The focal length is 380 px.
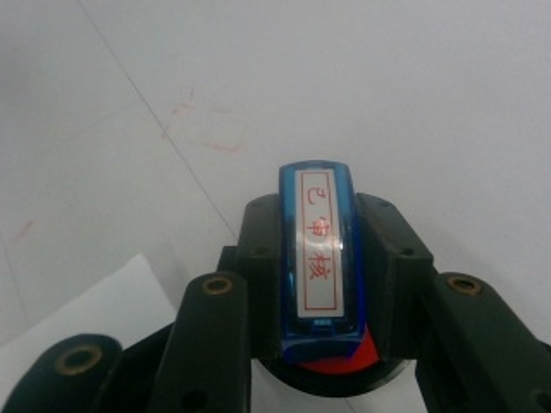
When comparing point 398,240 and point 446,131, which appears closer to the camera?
point 398,240

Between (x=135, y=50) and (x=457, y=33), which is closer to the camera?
(x=457, y=33)

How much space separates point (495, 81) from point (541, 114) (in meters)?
0.028

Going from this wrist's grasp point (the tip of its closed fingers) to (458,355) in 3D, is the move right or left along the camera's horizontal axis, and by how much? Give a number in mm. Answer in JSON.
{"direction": "right", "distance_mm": 17}

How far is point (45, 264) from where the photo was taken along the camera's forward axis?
0.170 meters

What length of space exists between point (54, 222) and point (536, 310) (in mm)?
209

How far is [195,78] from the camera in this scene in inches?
8.34

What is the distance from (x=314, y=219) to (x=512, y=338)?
4.7 cm

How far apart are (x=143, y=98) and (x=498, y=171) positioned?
18.4cm

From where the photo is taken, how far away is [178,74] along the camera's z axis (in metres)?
0.215

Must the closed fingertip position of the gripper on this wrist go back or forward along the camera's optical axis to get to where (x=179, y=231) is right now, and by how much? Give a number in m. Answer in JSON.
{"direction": "forward", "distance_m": 0.057}

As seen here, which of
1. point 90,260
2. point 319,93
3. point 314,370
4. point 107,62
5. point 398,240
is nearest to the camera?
point 398,240

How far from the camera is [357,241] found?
90 millimetres

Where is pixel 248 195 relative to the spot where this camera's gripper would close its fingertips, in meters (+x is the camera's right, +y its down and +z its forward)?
(-0.023, -0.012, 0.061)

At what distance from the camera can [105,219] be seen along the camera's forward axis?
0.580ft

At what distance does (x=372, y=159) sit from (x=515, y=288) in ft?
0.257

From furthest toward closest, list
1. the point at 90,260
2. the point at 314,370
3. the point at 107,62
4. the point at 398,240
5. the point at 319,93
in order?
the point at 107,62
the point at 319,93
the point at 90,260
the point at 314,370
the point at 398,240

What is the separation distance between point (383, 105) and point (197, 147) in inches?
3.78

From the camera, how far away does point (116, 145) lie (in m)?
0.197

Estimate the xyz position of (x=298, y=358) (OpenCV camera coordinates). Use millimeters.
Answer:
(6, 38, 94)

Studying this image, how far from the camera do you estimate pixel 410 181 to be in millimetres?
167

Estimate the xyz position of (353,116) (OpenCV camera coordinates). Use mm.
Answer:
(39, -45, 187)

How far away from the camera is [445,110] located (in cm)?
18.2

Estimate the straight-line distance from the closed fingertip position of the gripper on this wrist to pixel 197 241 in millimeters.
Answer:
71

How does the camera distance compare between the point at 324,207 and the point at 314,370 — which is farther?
the point at 314,370

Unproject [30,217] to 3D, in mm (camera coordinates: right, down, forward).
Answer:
(-119, 5, 182)

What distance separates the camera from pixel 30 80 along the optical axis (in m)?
0.227
